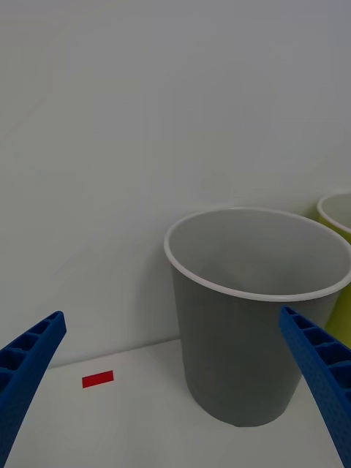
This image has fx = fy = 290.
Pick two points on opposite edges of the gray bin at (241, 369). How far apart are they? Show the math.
Actual size ≈ 26.9 cm
Edges: (251, 208), (284, 409)
Apparent size = sqrt((284 - 251)^2 + (409 - 208)^2) = 204 px
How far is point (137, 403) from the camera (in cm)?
39.6
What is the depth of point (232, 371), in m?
0.313
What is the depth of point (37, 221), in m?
0.352
